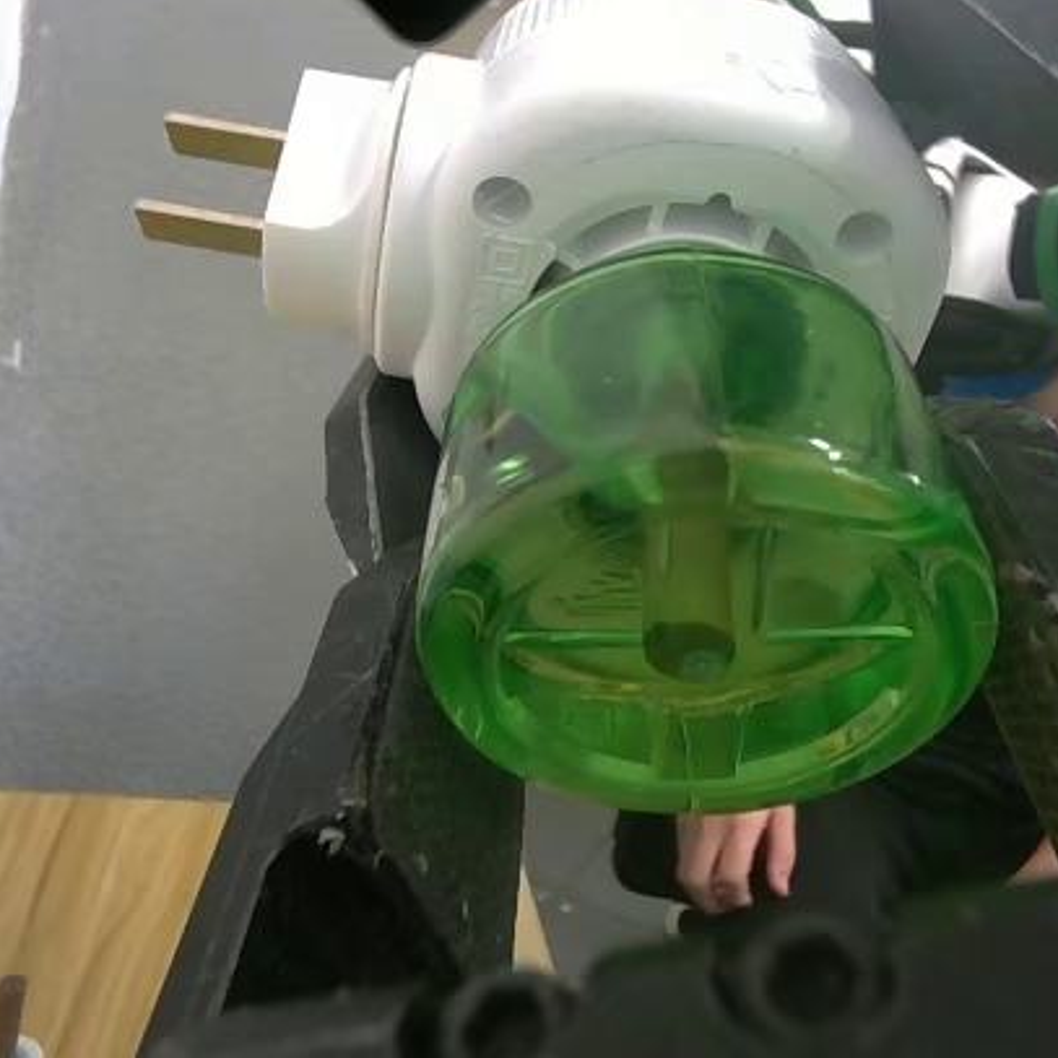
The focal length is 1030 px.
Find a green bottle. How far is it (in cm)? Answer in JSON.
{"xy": [705, 588], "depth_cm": 7.4}
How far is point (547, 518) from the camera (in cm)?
7.1
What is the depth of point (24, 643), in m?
0.595
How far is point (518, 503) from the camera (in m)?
0.071
